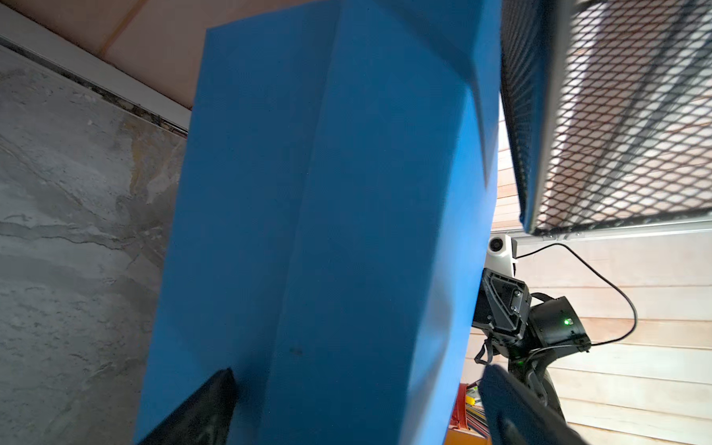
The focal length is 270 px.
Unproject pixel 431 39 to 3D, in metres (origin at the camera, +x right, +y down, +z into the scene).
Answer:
(0.018, -0.040, 0.063)

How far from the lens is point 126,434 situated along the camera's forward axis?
7.44 inches

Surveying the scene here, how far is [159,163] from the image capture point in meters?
0.23

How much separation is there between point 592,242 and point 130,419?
2.979ft

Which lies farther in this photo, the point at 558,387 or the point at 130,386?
the point at 558,387

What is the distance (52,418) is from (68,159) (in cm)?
15.2

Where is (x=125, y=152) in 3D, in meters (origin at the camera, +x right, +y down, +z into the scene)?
(-0.178, -0.051, 0.211)

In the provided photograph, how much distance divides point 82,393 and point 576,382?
90.2 centimetres

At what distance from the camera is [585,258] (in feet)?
2.22

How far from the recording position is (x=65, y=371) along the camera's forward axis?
169mm

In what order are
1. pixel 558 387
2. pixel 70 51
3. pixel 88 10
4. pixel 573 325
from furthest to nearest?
pixel 558 387 > pixel 573 325 > pixel 70 51 > pixel 88 10

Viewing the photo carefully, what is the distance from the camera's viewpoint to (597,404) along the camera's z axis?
61.8cm

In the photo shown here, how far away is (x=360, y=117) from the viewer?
0.227 ft

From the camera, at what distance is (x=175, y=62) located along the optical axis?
0.701ft

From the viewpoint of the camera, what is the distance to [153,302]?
21.3 cm

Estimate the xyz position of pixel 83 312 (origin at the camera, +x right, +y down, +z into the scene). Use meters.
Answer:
(-0.181, 0.056, 0.180)

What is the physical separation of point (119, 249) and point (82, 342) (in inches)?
2.35

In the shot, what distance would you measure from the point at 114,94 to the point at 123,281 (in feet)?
0.44

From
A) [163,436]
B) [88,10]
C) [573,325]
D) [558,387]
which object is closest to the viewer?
[163,436]

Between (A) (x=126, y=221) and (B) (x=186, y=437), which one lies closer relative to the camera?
(B) (x=186, y=437)

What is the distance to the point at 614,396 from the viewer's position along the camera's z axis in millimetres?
601

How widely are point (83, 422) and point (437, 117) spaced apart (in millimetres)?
265

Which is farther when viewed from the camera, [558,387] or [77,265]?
[558,387]
